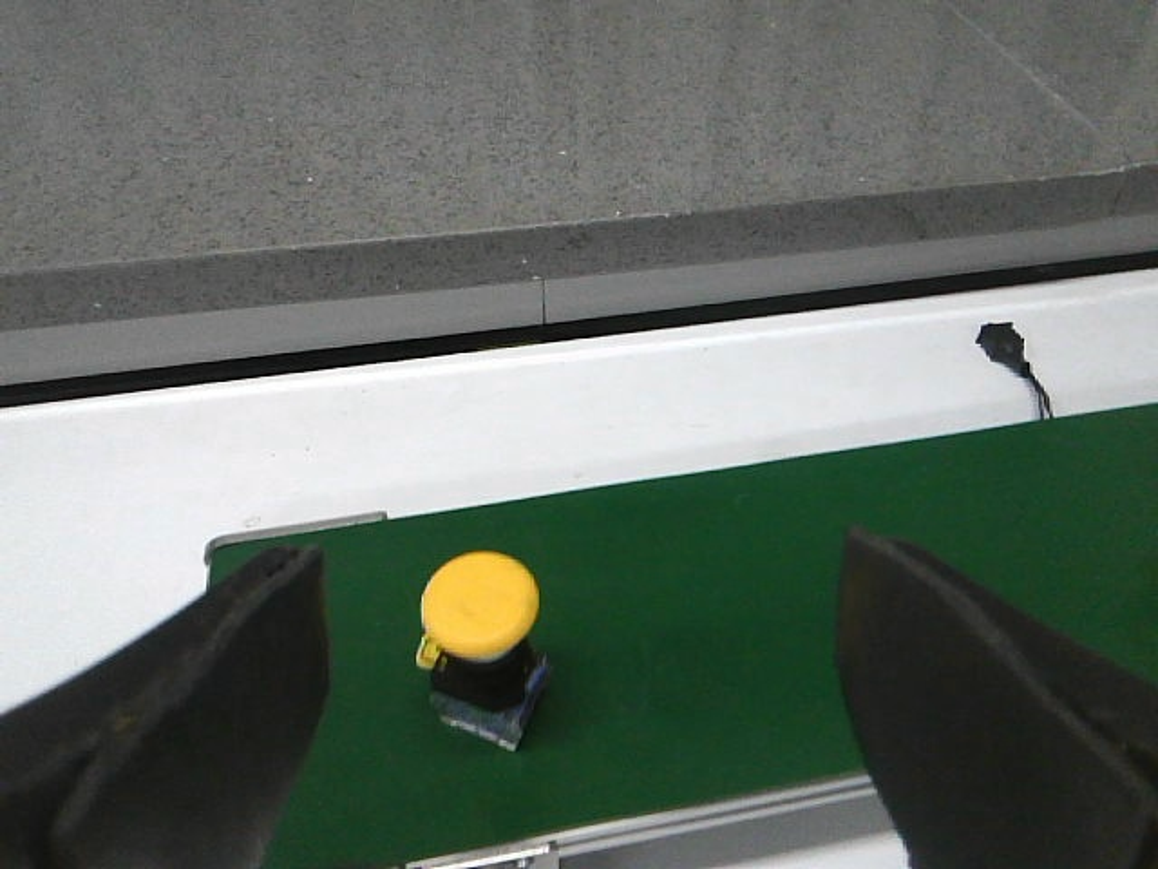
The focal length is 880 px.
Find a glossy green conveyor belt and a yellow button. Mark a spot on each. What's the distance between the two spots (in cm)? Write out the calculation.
Glossy green conveyor belt: pixel (684, 629), depth: about 36.6 cm
Yellow button: pixel (480, 598), depth: about 28.1 cm
Difference in the image plane: about 8.1 cm
Depth difference = 36.6 - 28.1 = 8.5 cm
Distance = sqrt(difference in the image plane^2 + depth difference^2) = sqrt(8.1^2 + 8.5^2) = 11.7 cm
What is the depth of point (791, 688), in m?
0.348
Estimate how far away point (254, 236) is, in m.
0.508
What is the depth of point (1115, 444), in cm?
43.1
